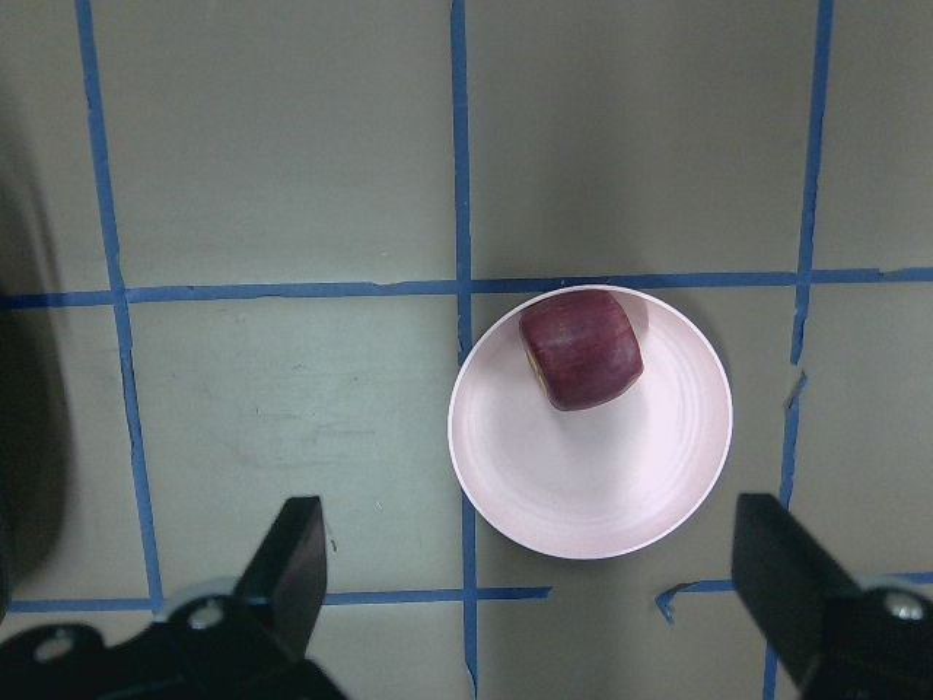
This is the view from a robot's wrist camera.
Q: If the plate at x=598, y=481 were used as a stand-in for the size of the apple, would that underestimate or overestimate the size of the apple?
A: Overestimate.
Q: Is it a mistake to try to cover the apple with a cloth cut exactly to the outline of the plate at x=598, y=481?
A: No.
